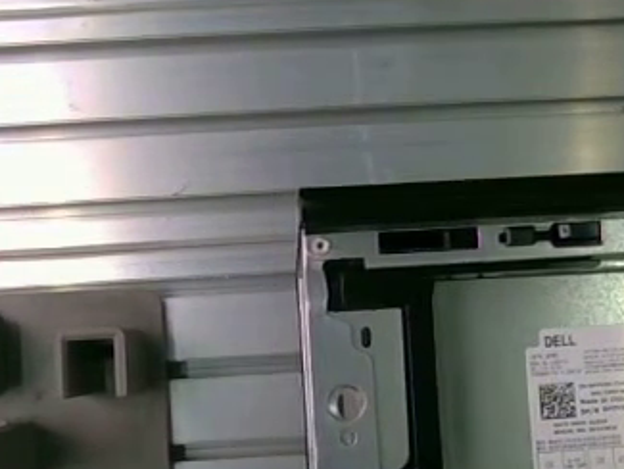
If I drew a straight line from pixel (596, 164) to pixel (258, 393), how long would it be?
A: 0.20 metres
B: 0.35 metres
A
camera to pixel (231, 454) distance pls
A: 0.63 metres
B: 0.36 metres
B
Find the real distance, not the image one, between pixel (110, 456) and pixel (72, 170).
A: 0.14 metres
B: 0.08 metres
A
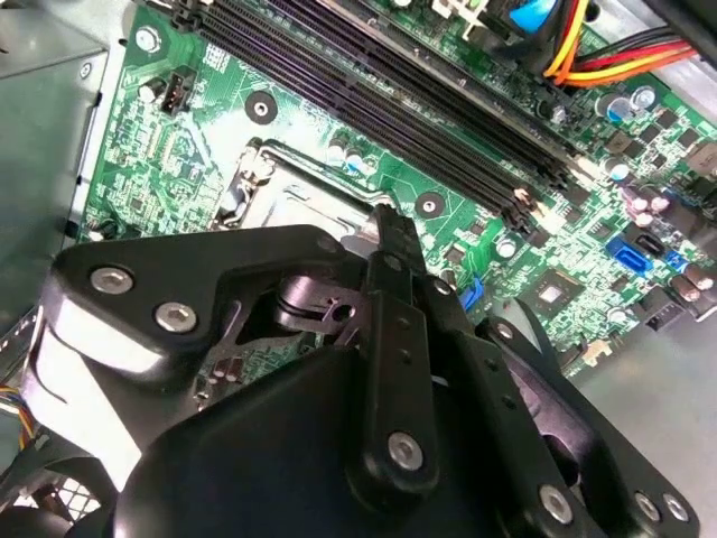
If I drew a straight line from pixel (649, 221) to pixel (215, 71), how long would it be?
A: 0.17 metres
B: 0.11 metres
A
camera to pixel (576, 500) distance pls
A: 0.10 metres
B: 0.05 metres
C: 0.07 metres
C
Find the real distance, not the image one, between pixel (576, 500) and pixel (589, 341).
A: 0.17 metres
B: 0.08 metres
A
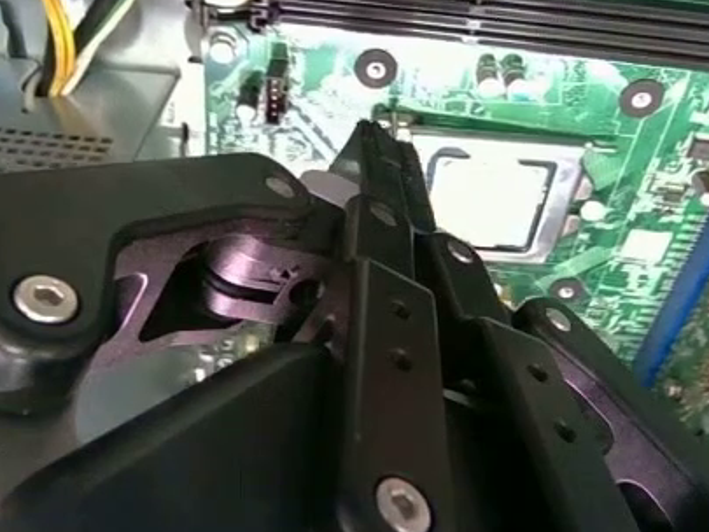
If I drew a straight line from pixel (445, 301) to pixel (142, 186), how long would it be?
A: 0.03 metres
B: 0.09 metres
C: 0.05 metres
C
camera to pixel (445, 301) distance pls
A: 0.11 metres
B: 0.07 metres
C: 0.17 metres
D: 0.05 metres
A
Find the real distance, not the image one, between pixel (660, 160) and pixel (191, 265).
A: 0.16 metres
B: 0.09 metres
A
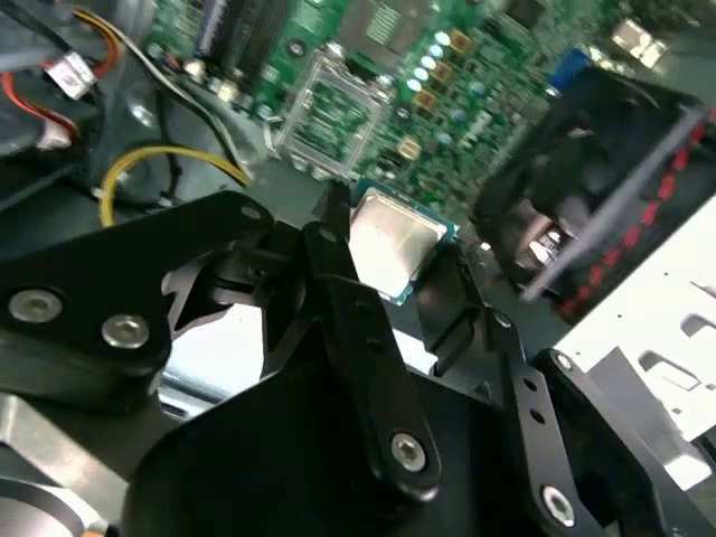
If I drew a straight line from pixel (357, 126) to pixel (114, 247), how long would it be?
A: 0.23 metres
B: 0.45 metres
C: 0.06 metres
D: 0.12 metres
A
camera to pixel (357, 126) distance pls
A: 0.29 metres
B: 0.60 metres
A
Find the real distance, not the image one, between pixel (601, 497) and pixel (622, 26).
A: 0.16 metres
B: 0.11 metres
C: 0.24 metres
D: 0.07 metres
C
